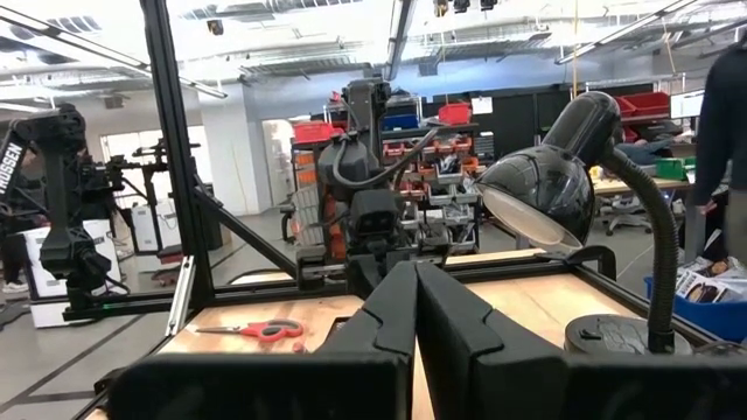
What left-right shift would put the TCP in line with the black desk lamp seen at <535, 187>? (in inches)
For the black desk lamp seen at <535, 187>: 5.8 in right.
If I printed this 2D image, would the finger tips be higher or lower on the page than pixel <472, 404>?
The finger tips are higher in the 2D image.
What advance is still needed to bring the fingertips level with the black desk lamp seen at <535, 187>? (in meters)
Still 0.262 m.
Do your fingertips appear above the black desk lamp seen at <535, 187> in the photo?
No.
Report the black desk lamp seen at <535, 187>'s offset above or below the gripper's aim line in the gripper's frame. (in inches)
The up/down move of the end effector in its own frame that lines it up with the black desk lamp seen at <535, 187> is 2.1 in down.
